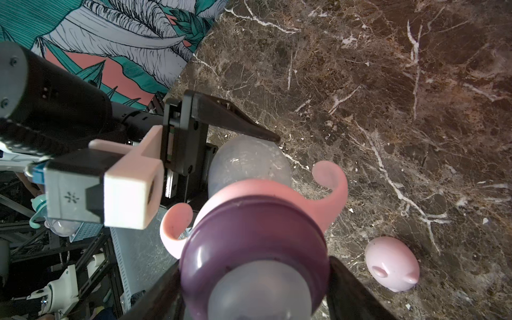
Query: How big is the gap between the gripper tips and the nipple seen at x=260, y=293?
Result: 3.2 centimetres
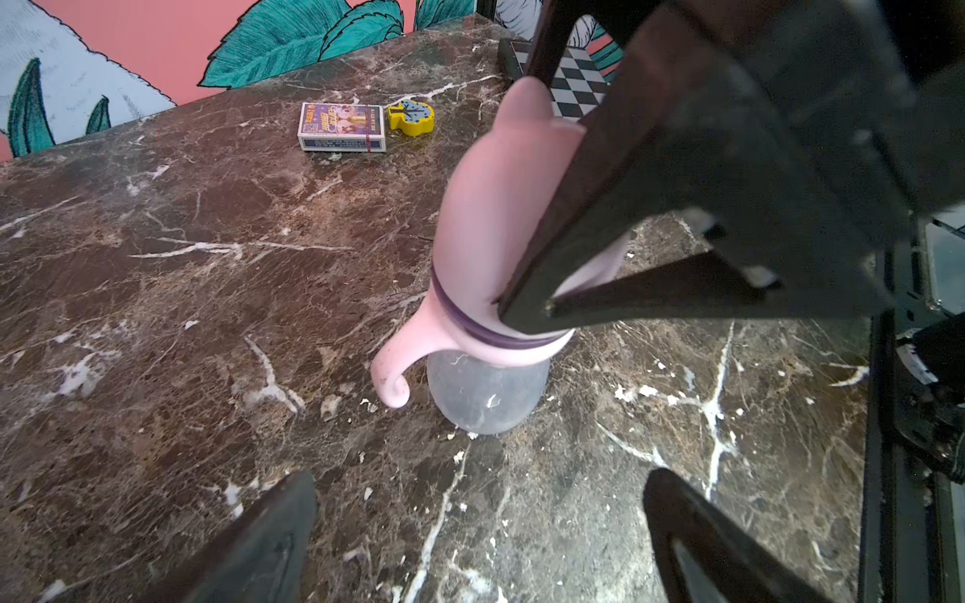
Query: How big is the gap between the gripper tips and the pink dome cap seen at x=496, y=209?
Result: 7.3 centimetres
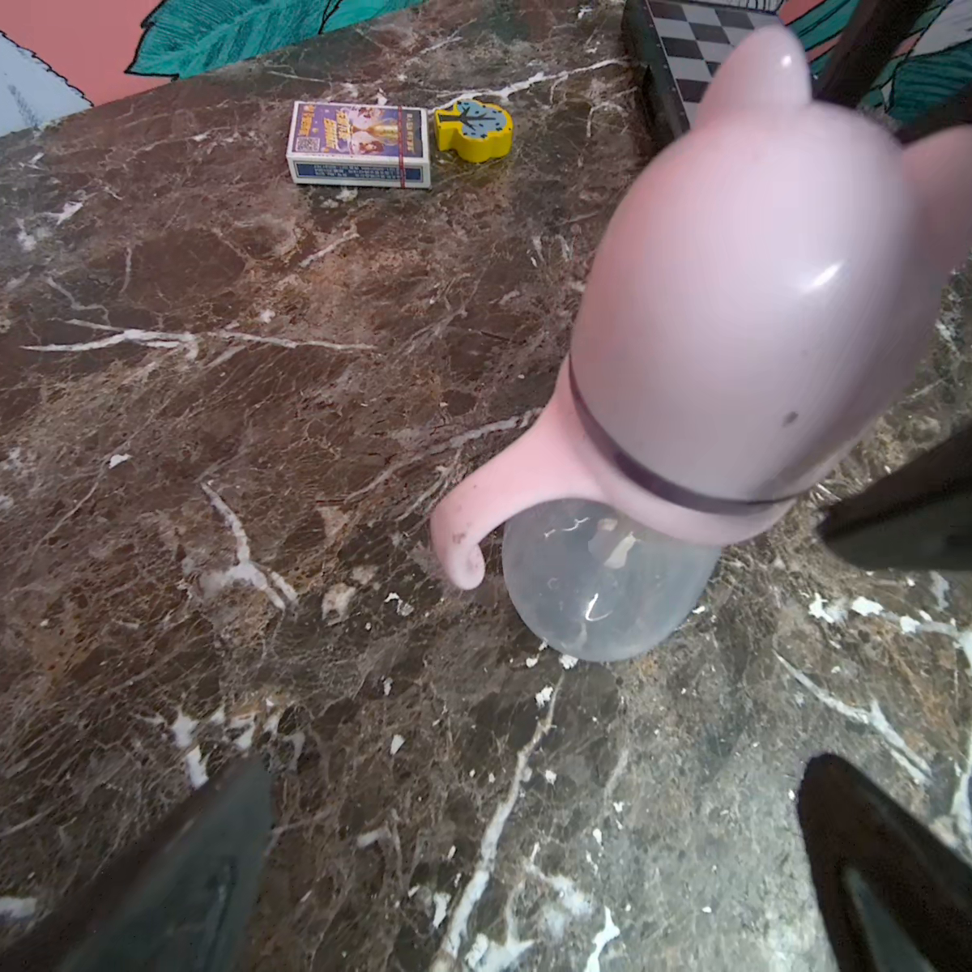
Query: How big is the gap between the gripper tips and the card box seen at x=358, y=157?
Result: 36.1 centimetres
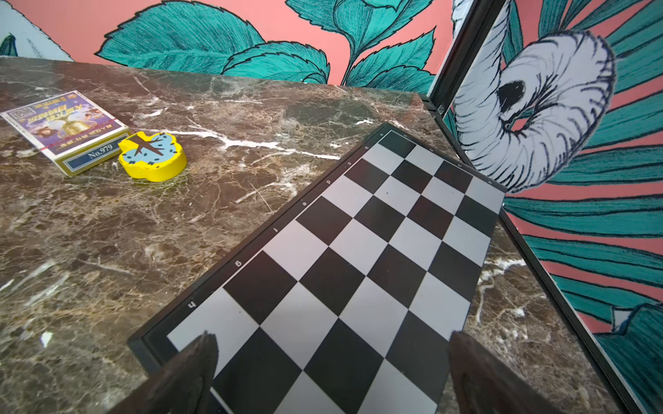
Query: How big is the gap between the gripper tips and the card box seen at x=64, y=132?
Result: 28.0 centimetres
